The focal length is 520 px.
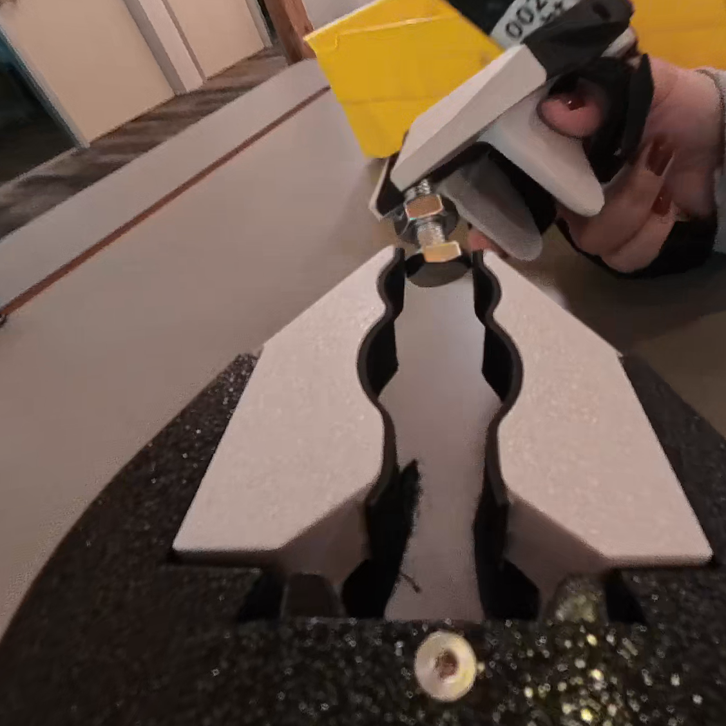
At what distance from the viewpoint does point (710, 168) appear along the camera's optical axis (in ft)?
0.660

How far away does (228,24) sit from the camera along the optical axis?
14.546 ft

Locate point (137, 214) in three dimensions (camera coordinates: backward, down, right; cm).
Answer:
(-51.1, -14.8, -20.3)

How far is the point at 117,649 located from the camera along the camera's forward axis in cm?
6.3

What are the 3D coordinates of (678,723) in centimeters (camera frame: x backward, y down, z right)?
(-4.6, 3.1, 2.9)

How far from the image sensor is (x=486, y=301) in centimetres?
11.6

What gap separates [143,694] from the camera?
5.5cm

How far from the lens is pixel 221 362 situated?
0.978ft

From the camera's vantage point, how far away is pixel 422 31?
31.0 cm

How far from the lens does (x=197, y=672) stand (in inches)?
2.20

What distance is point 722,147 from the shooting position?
0.194 m
